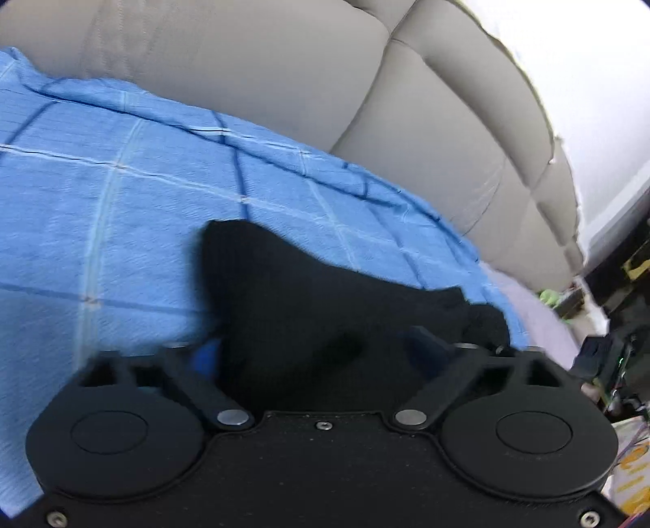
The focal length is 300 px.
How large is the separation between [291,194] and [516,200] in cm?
66.3

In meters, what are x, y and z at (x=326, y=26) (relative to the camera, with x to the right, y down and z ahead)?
(0.004, -0.299, 0.317)

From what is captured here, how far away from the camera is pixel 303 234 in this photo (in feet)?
0.89

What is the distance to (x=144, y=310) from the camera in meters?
0.13

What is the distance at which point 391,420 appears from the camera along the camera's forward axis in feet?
0.20

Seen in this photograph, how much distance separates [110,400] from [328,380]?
98 mm

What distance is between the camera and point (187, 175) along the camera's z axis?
231 mm

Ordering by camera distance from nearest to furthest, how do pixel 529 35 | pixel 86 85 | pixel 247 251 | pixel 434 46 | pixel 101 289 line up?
pixel 101 289 → pixel 247 251 → pixel 86 85 → pixel 434 46 → pixel 529 35

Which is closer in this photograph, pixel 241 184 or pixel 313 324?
pixel 313 324

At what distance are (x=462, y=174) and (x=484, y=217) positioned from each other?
15.7 cm

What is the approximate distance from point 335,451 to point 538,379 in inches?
2.70

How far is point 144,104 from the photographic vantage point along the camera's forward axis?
0.25 metres

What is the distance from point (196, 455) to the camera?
4.6 cm

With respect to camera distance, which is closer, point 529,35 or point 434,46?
point 434,46

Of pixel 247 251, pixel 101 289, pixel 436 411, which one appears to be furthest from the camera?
pixel 247 251

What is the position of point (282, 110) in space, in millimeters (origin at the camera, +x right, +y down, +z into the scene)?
(-52, -182, 354)

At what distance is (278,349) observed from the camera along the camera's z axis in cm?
13.7

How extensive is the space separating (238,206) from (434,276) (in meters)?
0.27

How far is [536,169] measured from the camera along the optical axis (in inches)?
26.58

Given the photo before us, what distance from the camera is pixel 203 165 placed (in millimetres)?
257

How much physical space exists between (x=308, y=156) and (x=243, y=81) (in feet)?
0.42

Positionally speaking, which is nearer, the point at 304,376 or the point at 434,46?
the point at 304,376

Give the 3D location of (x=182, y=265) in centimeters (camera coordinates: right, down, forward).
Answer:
(-8.4, 0.6, 17.0)
